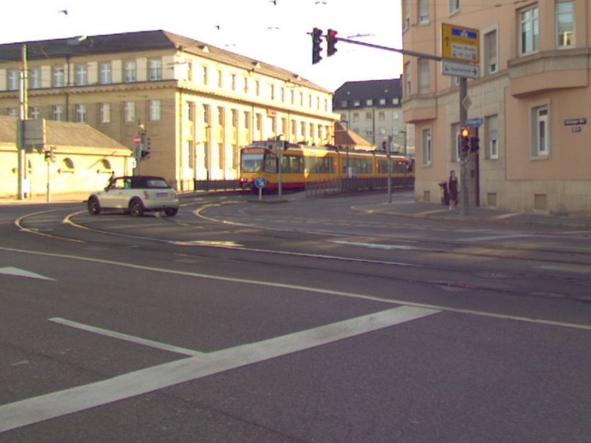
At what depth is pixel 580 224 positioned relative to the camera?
75.1 ft

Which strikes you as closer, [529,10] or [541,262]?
[541,262]

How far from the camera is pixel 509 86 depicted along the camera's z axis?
2769cm

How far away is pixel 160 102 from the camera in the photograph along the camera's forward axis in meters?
71.0

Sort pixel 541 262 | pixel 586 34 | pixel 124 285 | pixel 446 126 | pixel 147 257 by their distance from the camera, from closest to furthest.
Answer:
pixel 124 285 < pixel 541 262 < pixel 147 257 < pixel 586 34 < pixel 446 126

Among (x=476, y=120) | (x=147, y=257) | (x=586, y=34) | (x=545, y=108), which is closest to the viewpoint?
(x=147, y=257)

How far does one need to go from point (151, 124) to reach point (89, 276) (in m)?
62.3

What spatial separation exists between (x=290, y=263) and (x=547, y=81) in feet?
50.2

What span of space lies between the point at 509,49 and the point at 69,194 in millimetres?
39928

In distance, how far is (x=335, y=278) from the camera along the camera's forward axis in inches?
402

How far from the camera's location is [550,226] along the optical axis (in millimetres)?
22888

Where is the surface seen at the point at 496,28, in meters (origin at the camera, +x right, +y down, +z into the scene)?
(8.00, -7.45, 28.73)

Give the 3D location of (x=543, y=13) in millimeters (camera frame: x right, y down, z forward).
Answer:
(8275, -6731, 23951)

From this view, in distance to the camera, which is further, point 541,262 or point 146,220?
point 146,220

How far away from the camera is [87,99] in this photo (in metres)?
74.4

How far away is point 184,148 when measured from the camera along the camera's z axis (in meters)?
72.2

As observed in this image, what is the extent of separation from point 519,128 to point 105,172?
4269 centimetres

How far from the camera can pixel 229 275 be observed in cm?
1093

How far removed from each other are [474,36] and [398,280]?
17709 mm

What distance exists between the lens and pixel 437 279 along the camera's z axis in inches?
402

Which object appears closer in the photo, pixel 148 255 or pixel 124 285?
pixel 124 285

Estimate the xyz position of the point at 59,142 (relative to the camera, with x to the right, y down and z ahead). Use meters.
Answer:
(-17.89, -5.93, 58.45)

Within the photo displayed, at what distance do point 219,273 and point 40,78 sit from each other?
7151cm
